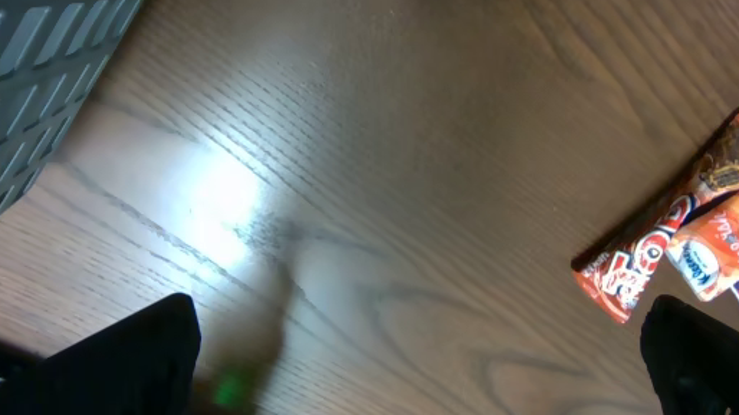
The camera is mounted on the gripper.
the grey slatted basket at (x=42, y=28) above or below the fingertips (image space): above
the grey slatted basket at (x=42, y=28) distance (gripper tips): 6.1 in
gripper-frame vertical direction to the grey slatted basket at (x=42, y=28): up
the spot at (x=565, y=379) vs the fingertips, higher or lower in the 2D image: lower
